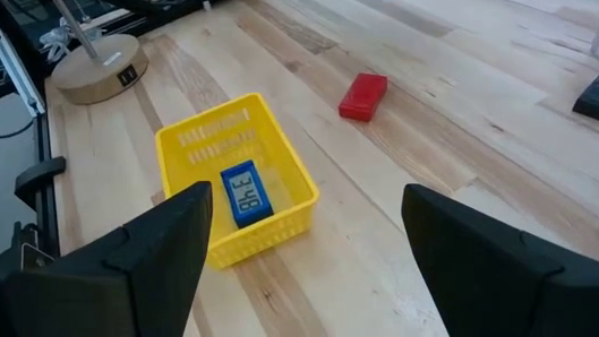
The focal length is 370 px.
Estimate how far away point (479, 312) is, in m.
0.073
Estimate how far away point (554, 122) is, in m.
0.346
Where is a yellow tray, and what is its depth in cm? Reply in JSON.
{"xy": [230, 135], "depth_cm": 38.9}
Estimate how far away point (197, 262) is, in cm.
9.2
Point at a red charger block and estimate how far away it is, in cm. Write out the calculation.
Location: (358, 105)
Endpoints: (349, 89), (378, 103)
Size in the image = √((378 − 349)² + (103 − 89)²) = 32 px
True size ≈ 3.6 cm
Depth = focal length × true size / size in the image = 370 × 3.6 / 32 = 41.6 cm
